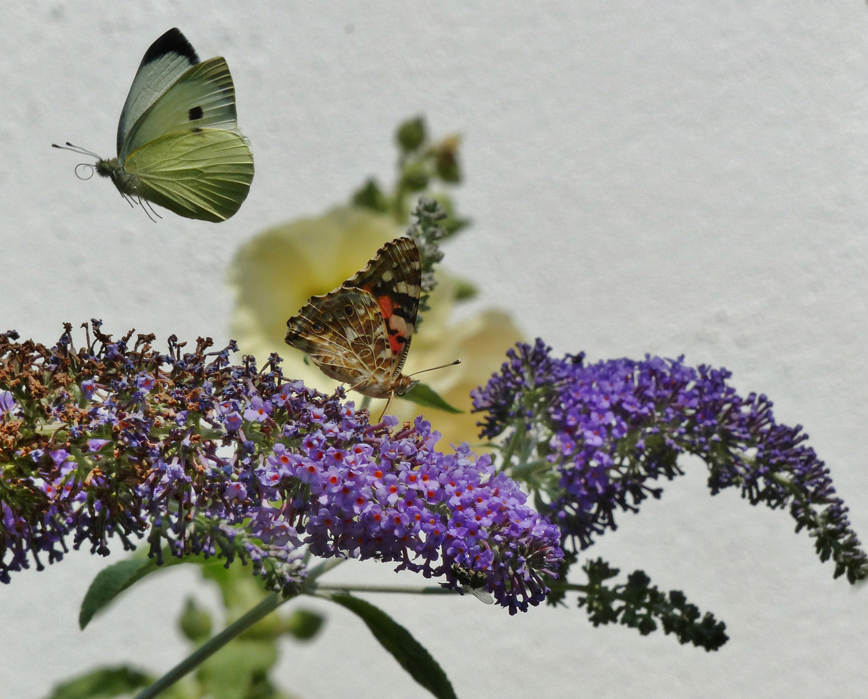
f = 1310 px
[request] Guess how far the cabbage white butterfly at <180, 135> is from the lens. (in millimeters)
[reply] 267
